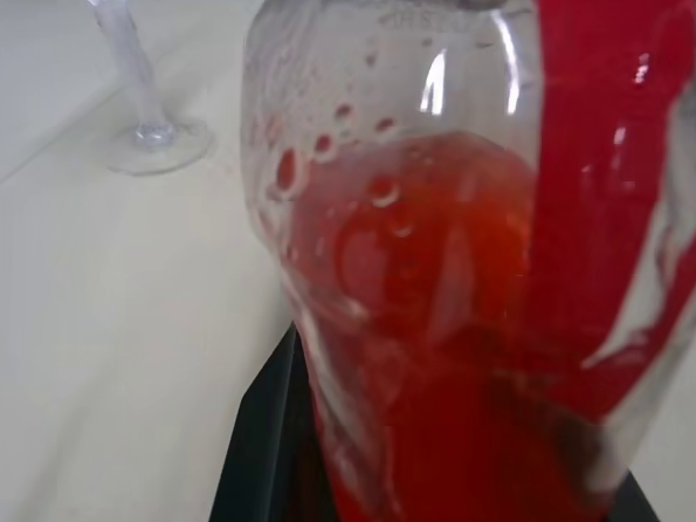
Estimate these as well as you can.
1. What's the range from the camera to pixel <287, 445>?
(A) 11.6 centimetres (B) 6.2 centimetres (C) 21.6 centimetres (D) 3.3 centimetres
B
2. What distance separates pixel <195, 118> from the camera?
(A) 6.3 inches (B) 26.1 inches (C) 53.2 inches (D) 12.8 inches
D
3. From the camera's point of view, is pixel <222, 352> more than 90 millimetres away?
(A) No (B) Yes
B
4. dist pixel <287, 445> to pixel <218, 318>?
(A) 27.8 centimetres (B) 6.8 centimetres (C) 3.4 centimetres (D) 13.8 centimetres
D
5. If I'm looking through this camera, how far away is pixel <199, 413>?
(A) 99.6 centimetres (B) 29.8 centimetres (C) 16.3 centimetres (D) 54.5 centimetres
C
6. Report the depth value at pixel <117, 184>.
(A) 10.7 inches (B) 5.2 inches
A
